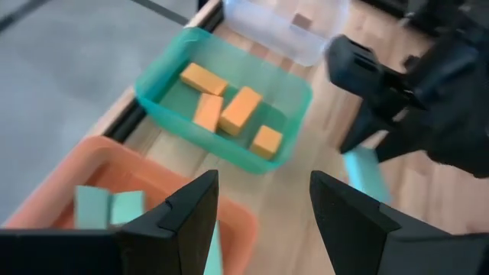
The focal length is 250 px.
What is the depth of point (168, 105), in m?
0.33
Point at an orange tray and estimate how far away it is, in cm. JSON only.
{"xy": [101, 164], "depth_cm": 27.2}
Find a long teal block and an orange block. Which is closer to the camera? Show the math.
Long teal block: pixel (92, 197), depth ≈ 23.6 cm
Orange block: pixel (240, 109), depth ≈ 31.9 cm
Comparison: 23.6 < 31.9
Answer: long teal block
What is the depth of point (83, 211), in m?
0.24
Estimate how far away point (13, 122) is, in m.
1.12
